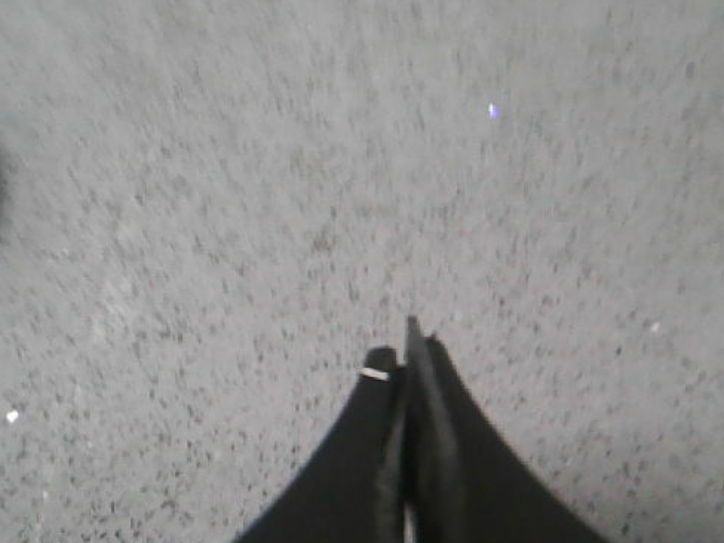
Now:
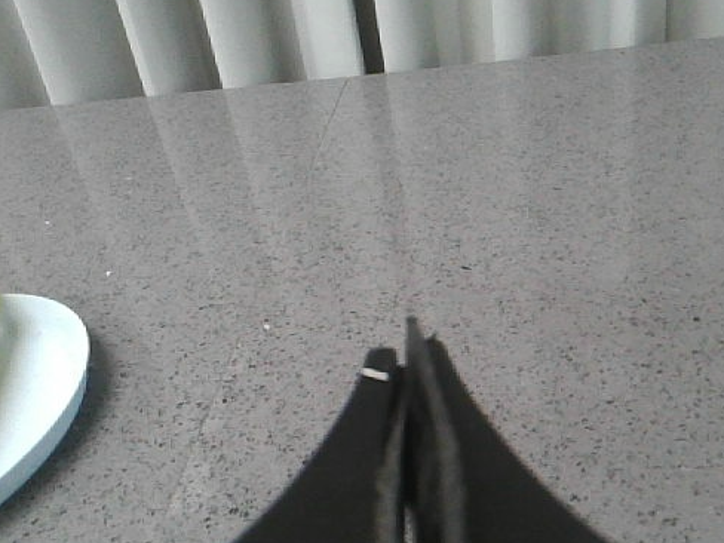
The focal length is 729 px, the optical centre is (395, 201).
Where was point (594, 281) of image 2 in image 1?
[569, 30]
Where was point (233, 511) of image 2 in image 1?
[164, 334]
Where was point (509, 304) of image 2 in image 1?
[469, 65]
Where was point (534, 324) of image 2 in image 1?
[499, 89]
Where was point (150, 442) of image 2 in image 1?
[57, 256]
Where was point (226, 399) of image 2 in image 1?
[141, 199]
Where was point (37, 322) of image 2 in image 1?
out of view
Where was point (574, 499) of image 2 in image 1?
[547, 303]
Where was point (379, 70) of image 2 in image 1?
out of view
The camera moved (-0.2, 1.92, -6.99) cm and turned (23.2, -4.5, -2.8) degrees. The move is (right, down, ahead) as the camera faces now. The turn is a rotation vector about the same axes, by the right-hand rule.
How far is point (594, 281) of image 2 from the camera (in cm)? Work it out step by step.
Match in image 1: (569, 30)
Lens distortion: small
With the camera's turn undone = (569, 30) rotated by (-23.2, 4.5, 2.8) degrees = (631, 339)
Shift in y = 339 − 281 = 58 px
Pixels from centre = 339 − 201 = 138 px
Depth = (focal length × move down − pixels from centre × move ahead) / shift = (729 × 1.92 − 138 × (-6.99)) / 58 = (1399.68 − (-964.62)) / 58 = 2364.3 / 58 = 40.8 cm
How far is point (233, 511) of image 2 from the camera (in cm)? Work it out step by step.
Match in image 1: (164, 334)
Lens distortion: small
With the camera's turn undone = (164, 334) rotated by (-23.2, 4.5, 2.8) degrees = (177, 663)
Shift in y = 663 − 511 = 152 px
Pixels from centre = 663 − 201 = 462 px
Depth = (focal length × move down − pixels from centre × move ahead) / shift = (729 × 1.92 − 462 × (-6.99)) / 152 = (1399.68 − (-3229.38)) / 152 = 4629.06 / 152 = 30.5 cm
